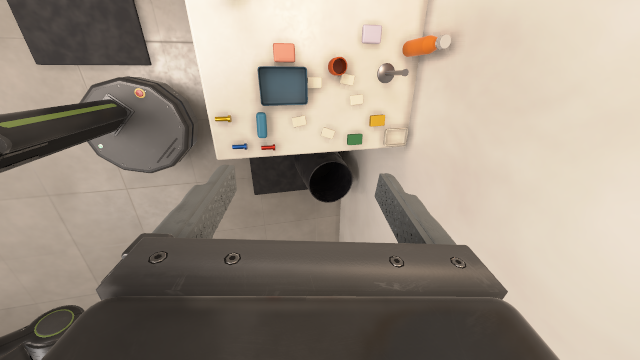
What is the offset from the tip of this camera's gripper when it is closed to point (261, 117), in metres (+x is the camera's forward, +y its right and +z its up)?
(0.610, -0.191, 0.214)

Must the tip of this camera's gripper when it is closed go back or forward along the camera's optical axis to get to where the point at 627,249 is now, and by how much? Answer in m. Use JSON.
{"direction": "forward", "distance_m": 0.222}

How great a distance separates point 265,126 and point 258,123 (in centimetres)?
2.5

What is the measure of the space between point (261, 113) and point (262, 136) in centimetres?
7.8

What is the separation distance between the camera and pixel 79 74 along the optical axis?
4.232 feet

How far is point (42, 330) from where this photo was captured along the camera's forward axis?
0.49 meters

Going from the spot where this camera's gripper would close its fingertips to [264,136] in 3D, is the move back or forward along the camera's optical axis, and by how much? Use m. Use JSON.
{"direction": "forward", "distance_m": 0.639}

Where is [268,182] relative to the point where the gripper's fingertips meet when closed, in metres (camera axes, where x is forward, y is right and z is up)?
(1.621, -0.396, -0.019)

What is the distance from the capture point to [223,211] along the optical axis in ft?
0.44

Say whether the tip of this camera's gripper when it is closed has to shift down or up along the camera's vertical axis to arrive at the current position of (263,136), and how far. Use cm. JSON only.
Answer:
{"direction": "up", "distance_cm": 15.5}

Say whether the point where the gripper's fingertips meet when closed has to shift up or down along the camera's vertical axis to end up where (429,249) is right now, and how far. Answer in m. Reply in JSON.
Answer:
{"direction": "down", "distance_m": 0.023}

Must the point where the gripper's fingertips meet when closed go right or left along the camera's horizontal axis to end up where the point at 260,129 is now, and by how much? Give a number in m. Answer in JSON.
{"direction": "left", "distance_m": 0.198}

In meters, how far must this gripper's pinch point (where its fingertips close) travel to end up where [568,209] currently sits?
0.59

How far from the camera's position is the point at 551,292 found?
50.1cm

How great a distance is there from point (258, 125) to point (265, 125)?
0.077 feet

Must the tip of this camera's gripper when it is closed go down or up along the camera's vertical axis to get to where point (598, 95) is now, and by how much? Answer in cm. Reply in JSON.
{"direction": "up", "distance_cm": 15.1}

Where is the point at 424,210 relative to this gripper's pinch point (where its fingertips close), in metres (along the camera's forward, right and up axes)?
(-0.040, 0.065, -0.016)

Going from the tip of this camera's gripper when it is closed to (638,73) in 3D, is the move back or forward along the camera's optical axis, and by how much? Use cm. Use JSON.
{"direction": "forward", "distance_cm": 19.3}

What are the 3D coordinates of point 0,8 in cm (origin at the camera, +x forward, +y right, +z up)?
(112.4, -158.1, 84.9)

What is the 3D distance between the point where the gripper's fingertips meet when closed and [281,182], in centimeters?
167.3
